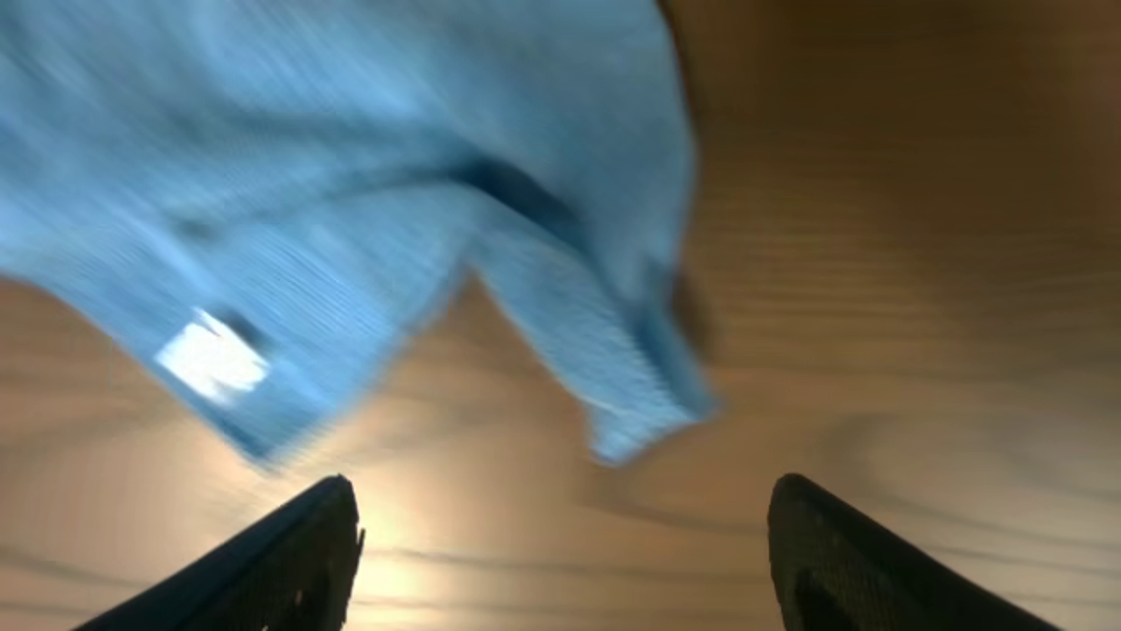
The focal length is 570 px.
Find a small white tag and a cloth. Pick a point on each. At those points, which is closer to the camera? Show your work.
Small white tag: pixel (207, 356), depth ≈ 20.1 cm
Cloth: pixel (282, 158), depth ≈ 17.5 cm
Compare the depths: 17.5 < 20.1
Answer: cloth
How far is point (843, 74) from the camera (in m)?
0.216
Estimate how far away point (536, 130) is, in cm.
16.4
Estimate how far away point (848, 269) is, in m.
0.224
